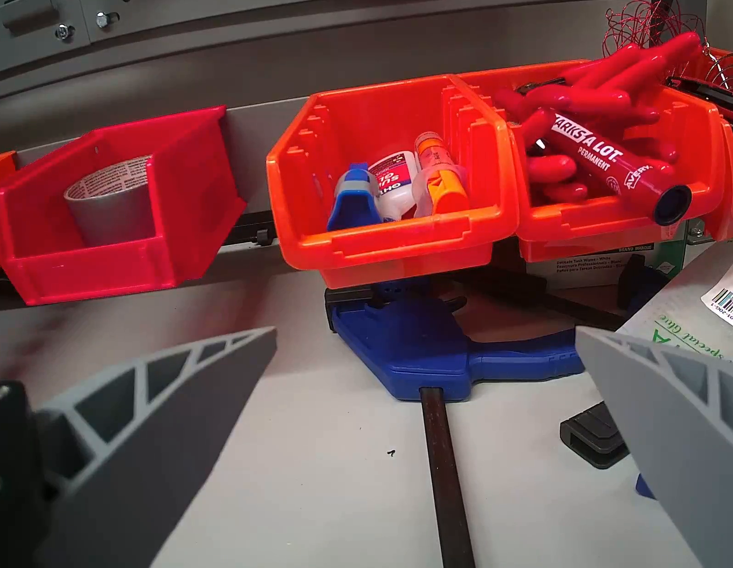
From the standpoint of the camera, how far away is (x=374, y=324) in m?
0.30

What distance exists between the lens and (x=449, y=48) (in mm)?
416

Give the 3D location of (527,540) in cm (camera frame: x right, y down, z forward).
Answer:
(6.7, 11.3, 18.8)

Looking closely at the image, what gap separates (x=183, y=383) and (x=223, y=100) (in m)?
0.44

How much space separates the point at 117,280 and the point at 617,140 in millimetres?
268

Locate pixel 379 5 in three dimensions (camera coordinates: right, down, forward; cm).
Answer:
(0.5, -20.4, 30.0)

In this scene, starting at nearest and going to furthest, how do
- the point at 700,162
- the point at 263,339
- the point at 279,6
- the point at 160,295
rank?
the point at 263,339, the point at 700,162, the point at 279,6, the point at 160,295

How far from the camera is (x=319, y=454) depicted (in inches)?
9.90

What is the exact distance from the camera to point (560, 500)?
199 millimetres

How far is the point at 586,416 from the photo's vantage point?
0.21 m

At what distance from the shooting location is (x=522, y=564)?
18.0 centimetres

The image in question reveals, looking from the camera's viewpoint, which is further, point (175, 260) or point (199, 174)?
point (199, 174)

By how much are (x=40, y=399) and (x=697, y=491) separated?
377 millimetres

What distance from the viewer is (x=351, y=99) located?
30.0 cm

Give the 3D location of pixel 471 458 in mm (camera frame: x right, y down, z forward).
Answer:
(52, 90, 229)

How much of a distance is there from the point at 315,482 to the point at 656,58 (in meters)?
0.28

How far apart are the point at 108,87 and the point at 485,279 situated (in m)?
0.43

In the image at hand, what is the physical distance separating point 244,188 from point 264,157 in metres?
0.03

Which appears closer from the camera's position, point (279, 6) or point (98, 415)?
point (98, 415)

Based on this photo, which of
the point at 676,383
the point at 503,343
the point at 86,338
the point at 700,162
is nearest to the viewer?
the point at 676,383

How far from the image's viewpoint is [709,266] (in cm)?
22.8

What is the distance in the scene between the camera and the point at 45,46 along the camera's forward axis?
1.031ft

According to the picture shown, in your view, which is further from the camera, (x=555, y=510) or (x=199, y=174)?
(x=199, y=174)
